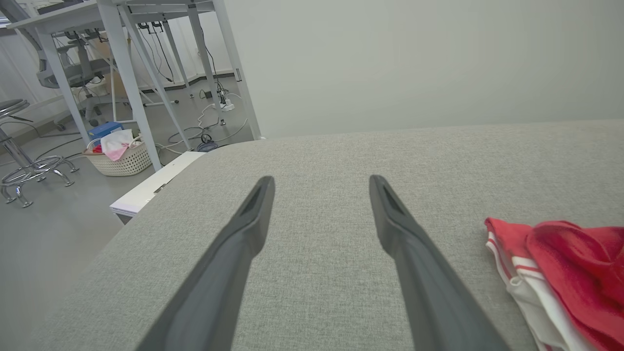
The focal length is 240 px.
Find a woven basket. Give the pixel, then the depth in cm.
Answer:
[124, 167], 118.3 cm

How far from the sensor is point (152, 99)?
248.7cm

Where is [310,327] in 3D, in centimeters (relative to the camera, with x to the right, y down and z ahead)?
(-0.1, 12.6, 18.1)

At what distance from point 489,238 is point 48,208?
1790 millimetres

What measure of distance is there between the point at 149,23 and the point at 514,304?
9.222 feet

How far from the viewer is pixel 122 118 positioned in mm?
2071

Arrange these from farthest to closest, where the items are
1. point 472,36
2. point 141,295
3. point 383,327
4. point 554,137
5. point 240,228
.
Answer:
point 472,36 → point 554,137 → point 141,295 → point 383,327 → point 240,228

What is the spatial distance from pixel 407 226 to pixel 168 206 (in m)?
0.37

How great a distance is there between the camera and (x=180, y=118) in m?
1.92

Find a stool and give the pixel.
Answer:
[19,161]

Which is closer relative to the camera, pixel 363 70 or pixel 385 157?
pixel 385 157

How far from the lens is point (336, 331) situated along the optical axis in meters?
0.18

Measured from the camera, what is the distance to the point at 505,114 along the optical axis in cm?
61.3

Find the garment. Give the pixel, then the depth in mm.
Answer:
(560, 263), 157 mm

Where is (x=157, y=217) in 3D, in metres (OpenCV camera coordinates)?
(-0.219, 0.073, 0.331)

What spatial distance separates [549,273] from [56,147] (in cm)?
282.1

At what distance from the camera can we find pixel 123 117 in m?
2.08

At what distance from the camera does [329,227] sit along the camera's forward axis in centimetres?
25.5

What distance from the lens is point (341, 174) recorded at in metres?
0.33

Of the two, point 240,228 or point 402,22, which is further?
point 402,22
